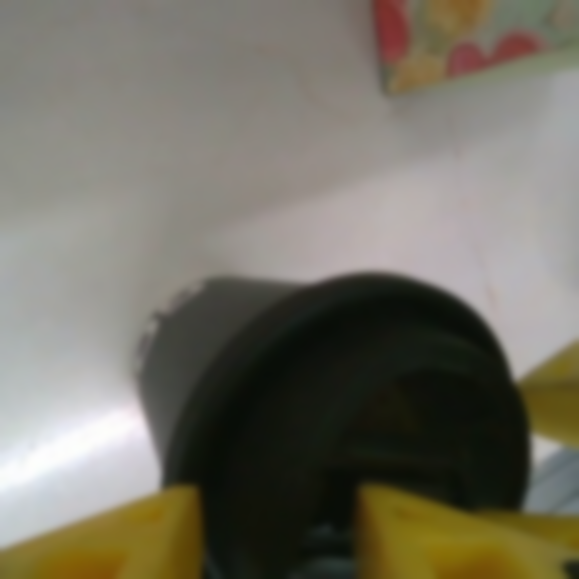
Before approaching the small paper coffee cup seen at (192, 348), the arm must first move 2.2 centimetres to the left and 0.5 centimetres up.
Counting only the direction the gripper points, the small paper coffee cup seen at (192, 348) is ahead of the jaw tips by 5.1 centimetres.
